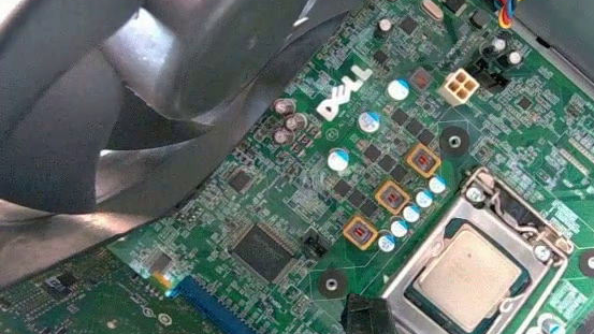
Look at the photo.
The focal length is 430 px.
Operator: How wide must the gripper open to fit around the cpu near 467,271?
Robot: Roughly 3.0 centimeters
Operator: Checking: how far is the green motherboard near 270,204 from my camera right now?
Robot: Roughly 17.0 centimeters
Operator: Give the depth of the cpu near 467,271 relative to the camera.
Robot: Roughly 16.4 centimeters
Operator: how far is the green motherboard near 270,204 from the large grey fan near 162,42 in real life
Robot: Roughly 12.0 centimeters
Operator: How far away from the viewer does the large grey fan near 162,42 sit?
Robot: Roughly 5.6 centimeters
